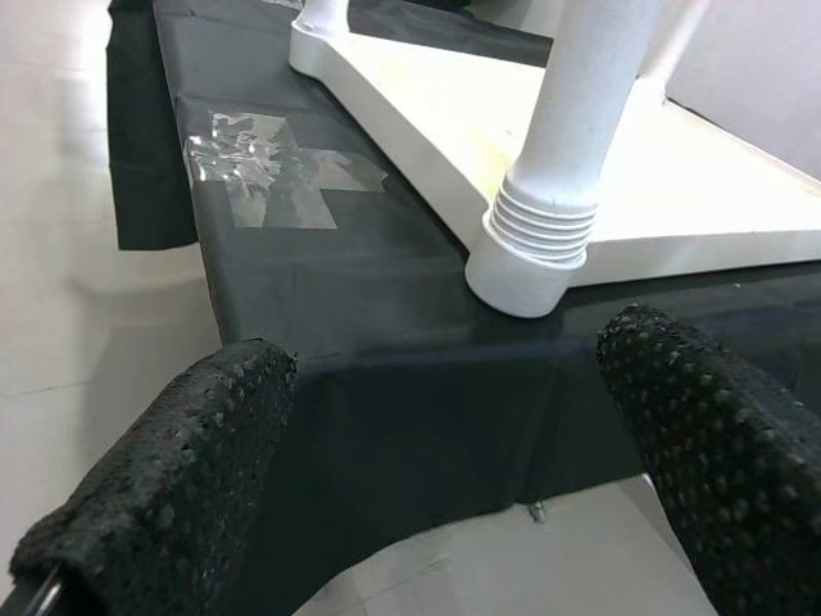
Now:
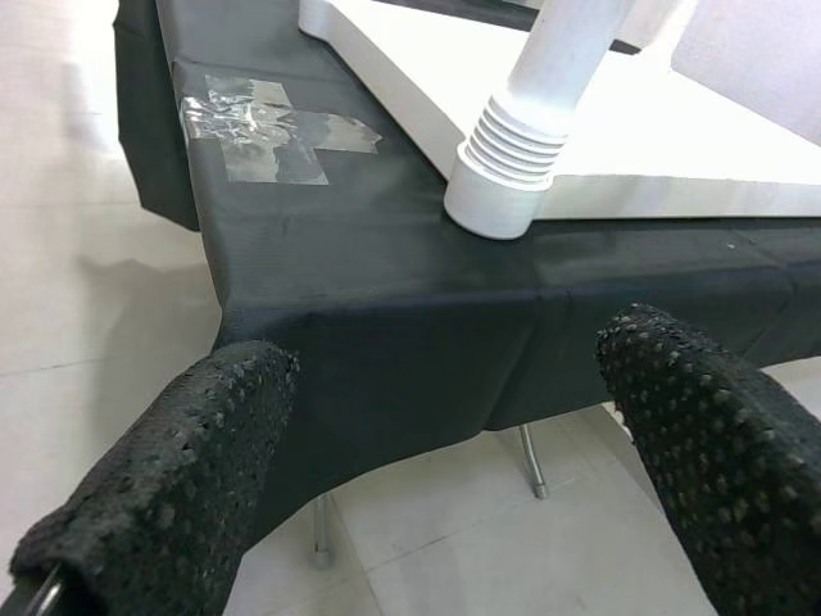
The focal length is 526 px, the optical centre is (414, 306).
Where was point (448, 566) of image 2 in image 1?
[447, 595]
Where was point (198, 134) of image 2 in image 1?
[203, 175]
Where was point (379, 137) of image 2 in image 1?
[384, 175]
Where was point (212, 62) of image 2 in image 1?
[215, 96]
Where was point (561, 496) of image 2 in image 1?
[560, 520]
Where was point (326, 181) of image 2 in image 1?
[334, 225]
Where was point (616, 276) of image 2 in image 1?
hidden
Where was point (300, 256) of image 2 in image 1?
[311, 309]
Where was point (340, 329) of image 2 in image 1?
[353, 389]
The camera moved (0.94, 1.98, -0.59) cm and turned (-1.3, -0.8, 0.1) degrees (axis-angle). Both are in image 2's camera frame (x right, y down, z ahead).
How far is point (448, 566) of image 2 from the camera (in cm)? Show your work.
Same point in image 1: (447, 595)
Lens distortion: small
With the camera's turn undone = (447, 595) rotated by (1.3, 0.8, -0.1) degrees = (454, 580)
Parallax in y = 580 - 566 = 14 px
Pixels from centre = 580 - 306 = 274 px
Depth = (focal length * move down - pixels from centre * move ahead) / parallax = (526 * 1.98 - 274 * (-0.59)) / 14 = (1041.48 - (-161.66)) / 14 = 1203.14 / 14 = 85.9 cm
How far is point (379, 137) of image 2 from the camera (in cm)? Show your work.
Same point in image 1: (384, 175)
Lens distortion: small
With the camera's turn undone = (384, 175) rotated by (1.3, 0.8, -0.1) degrees = (391, 162)
Parallax in y = 162 - 137 = 25 px
Pixels from centre = 162 - 306 = -144 px
Depth = (focal length * move down - pixels from centre * move ahead) / parallax = (526 * 1.98 - (-144) * (-0.59)) / 25 = (1041.48 - 84.96) / 25 = 956.52 / 25 = 38.3 cm
